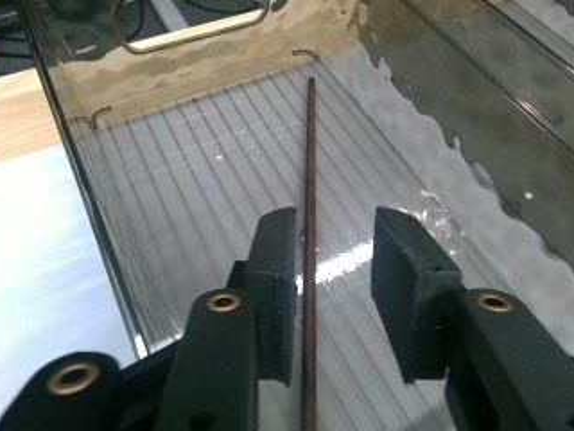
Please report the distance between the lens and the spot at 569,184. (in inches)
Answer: Close to 5.4in.
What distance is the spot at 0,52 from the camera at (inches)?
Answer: The spot at 0,52 sits about 47.2in away.
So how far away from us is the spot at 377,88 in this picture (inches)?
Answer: 8.7in from the camera.
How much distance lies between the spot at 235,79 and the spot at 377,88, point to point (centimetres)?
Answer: Around 8.8cm, point to point.
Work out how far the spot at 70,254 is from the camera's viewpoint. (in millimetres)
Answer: The camera is 185mm from the spot at 70,254.
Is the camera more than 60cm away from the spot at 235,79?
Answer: no
